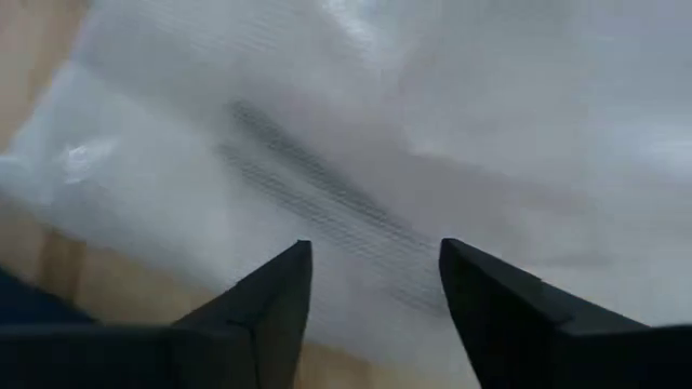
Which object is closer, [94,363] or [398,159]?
[94,363]

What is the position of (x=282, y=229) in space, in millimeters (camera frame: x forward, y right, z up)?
(168, -32, -15)

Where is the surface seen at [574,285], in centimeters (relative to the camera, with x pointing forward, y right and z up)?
(16.9, 11.0, -4.3)

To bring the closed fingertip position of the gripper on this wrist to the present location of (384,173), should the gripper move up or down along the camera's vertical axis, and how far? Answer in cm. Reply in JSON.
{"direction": "up", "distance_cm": 3.1}

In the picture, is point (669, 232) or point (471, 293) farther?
point (669, 232)

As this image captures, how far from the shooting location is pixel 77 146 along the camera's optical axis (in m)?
0.17

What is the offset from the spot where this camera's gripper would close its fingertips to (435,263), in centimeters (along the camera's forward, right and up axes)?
(5.9, 3.1, -1.3)

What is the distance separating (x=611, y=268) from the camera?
17.1 cm

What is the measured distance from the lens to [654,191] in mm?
180

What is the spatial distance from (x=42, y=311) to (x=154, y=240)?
0.05m

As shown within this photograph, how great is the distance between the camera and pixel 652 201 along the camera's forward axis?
7.06 inches

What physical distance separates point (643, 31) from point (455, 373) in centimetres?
21.8

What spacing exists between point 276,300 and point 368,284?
0.338ft

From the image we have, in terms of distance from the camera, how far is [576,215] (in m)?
0.18

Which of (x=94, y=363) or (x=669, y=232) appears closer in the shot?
(x=94, y=363)

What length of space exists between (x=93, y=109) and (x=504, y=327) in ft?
0.68

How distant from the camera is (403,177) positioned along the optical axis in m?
0.18

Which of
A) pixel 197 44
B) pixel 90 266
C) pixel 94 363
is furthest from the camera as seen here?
pixel 197 44

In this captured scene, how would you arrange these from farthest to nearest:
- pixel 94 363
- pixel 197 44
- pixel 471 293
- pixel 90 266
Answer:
1. pixel 197 44
2. pixel 90 266
3. pixel 471 293
4. pixel 94 363

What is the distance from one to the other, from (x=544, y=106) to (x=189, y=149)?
7.39 inches

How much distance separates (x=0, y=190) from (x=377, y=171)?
0.18 metres

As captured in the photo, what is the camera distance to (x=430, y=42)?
0.633ft

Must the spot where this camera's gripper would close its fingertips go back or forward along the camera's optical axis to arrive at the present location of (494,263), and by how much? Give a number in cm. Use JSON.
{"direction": "back", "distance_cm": 2.4}

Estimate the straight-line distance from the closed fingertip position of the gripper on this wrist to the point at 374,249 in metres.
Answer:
0.06

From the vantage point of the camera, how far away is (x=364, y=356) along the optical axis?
158 mm

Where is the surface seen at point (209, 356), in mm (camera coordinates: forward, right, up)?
(41, -17, -19)

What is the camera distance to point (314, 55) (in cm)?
18.8
